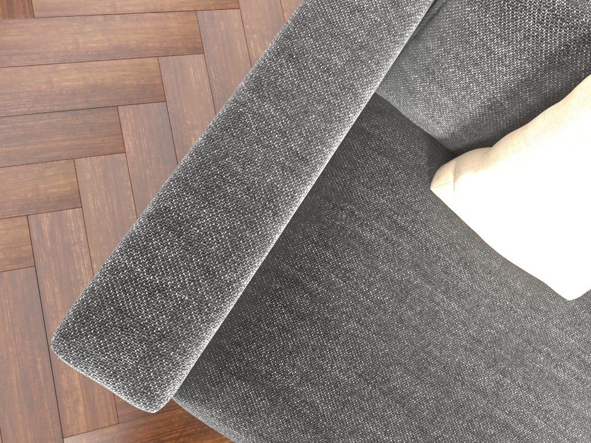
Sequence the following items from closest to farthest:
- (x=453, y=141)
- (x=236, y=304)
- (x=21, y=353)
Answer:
(x=236, y=304) → (x=453, y=141) → (x=21, y=353)

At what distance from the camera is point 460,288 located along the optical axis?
120 centimetres

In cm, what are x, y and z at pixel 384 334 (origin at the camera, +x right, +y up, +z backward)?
(20, -23, -113)

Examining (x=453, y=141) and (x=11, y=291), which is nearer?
(x=453, y=141)

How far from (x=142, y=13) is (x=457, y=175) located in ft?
3.31

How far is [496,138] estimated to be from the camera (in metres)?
1.12

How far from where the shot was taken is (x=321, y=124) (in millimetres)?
875

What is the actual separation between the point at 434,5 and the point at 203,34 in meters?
0.75

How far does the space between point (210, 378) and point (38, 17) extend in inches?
43.1

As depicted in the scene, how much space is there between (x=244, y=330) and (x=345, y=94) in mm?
519

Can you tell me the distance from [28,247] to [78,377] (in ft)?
1.18

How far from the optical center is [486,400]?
3.87 feet

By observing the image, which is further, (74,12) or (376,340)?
(74,12)

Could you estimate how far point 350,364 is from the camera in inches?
43.4

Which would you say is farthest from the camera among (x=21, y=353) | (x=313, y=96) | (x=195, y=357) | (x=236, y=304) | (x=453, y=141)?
(x=21, y=353)

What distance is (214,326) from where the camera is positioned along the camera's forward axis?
2.60 ft

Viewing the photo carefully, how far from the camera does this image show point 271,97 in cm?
86

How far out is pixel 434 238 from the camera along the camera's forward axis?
3.95 ft

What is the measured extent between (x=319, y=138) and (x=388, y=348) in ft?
1.70

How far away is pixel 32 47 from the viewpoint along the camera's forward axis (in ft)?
4.55

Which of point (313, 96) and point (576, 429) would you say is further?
point (576, 429)

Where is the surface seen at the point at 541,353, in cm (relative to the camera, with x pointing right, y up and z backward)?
(59, -29, -124)

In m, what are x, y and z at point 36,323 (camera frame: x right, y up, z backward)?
(-0.66, -0.23, -1.30)
